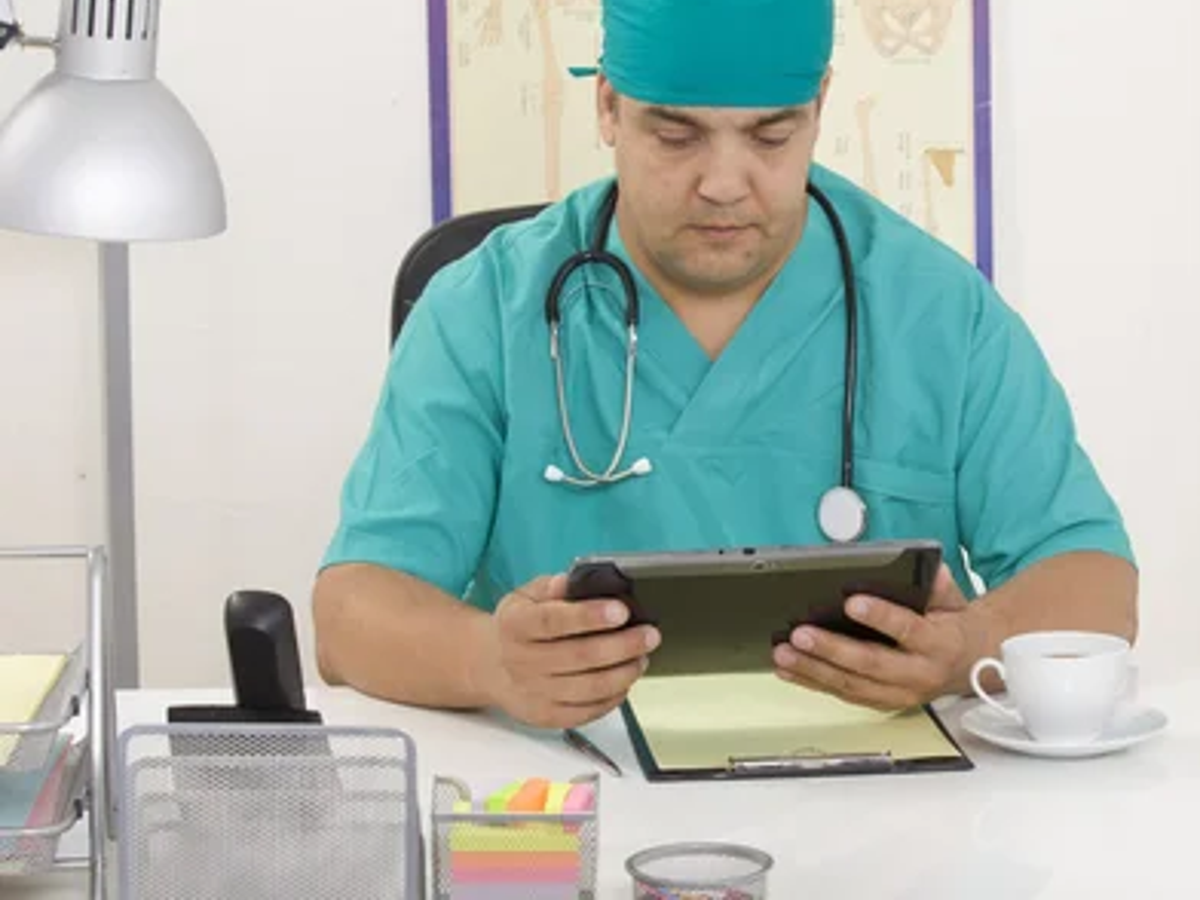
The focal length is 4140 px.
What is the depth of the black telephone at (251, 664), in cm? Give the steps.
Edges: (167, 714), (320, 714)
Actual size parallel to the image plane ≈ 9.4 cm
Size in the image = 320 - 167 = 153 px
Distance = focal length * actual size / size in the image = 4140 * 9.4 / 153 = 254.4 cm
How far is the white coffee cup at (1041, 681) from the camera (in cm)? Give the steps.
Edges: (970, 685), (1132, 685)
Actual size parallel to the image plane ≈ 12.1 cm
Size in the image = 1132 - 970 = 162 px
Distance = focal length * actual size / size in the image = 4140 * 12.1 / 162 = 309.2 cm
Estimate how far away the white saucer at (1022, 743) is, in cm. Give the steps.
Edges: (959, 724), (1166, 727)
Actual size parallel to the image plane ≈ 15.7 cm
Size in the image = sqrt((1166 - 959)^2 + (727 - 724)^2) = 207 px
Distance = focal length * actual size / size in the image = 4140 * 15.7 / 207 = 314.0 cm
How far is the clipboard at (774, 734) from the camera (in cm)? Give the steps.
Edges: (626, 734), (946, 725)
Actual size parallel to the image plane ≈ 24.4 cm
Size in the image = sqrt((946 - 626)^2 + (734 - 725)^2) = 320 px
Distance = focal length * actual size / size in the image = 4140 * 24.4 / 320 = 315.7 cm
